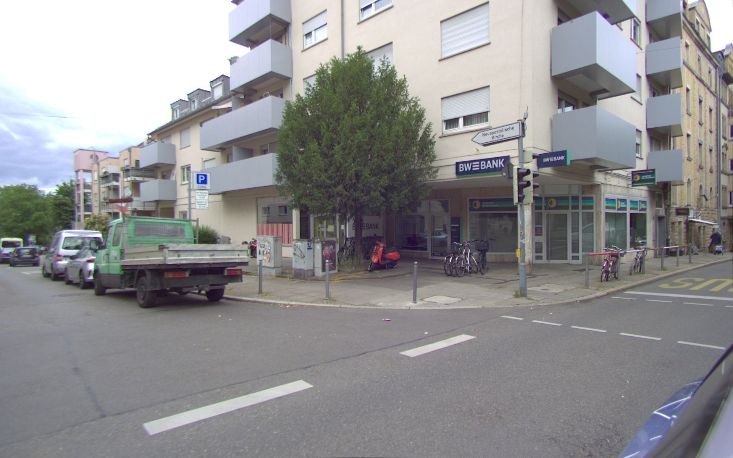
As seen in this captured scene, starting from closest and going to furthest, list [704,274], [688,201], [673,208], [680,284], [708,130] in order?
[680,284], [704,274], [673,208], [688,201], [708,130]

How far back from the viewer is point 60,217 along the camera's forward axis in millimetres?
62531

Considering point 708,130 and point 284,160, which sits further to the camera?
point 708,130

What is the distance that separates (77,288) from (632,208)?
947 inches

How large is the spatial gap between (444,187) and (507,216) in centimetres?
309

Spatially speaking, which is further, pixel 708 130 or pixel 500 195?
pixel 708 130

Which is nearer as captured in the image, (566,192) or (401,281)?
(401,281)

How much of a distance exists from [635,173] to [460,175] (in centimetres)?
1083

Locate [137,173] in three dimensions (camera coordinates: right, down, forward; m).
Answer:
(-20.86, -4.54, 35.23)

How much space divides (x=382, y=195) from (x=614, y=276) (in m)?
8.01

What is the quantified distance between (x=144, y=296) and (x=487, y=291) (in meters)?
8.12

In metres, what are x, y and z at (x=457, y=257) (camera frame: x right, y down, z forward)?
(3.14, 1.02, 12.34)

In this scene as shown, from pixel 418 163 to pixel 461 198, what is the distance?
4.97 m

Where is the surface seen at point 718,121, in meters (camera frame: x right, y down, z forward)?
(31.30, -8.71, 33.20)

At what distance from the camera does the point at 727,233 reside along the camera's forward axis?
3423cm

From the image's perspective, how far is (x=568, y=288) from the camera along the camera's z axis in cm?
988

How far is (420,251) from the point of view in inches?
745

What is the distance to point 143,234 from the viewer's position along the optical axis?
9974mm

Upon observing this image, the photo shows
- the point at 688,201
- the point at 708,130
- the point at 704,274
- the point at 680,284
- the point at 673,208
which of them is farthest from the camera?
the point at 708,130

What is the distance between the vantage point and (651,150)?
2089 centimetres

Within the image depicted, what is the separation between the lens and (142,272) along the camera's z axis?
8975 mm

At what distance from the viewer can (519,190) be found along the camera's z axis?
350 inches

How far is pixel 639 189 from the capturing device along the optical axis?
19.6 metres
